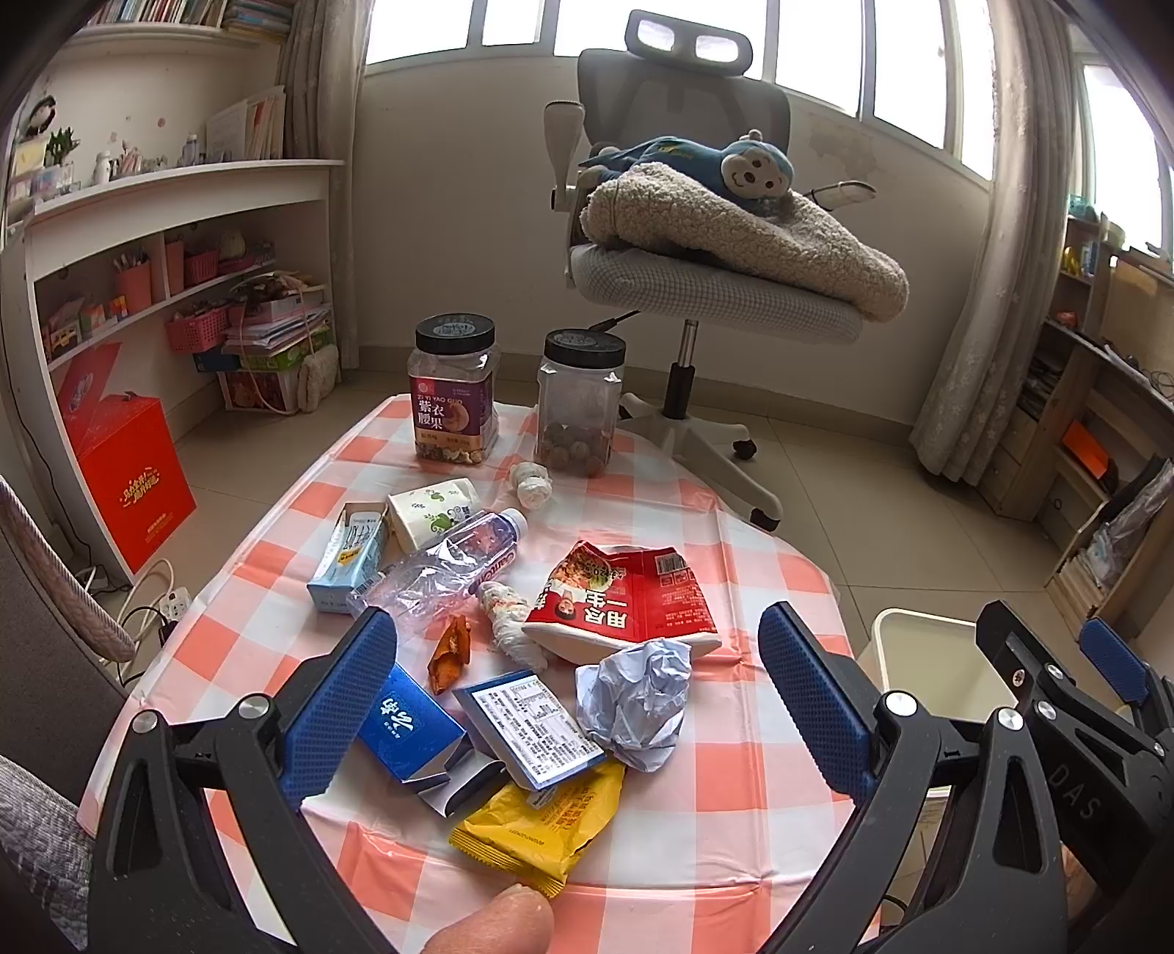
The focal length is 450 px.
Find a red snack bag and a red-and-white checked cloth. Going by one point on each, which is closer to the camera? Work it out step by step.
Red snack bag: at (601, 604), depth ≈ 34.4 cm
Red-and-white checked cloth: at (711, 846), depth ≈ 21.7 cm
Depths: 21.7 < 34.4
Closer: red-and-white checked cloth
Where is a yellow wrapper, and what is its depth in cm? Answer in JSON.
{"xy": [532, 836], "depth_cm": 20.2}
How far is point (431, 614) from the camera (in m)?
0.355
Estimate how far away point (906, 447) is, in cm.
137.6
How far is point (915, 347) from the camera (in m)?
1.187
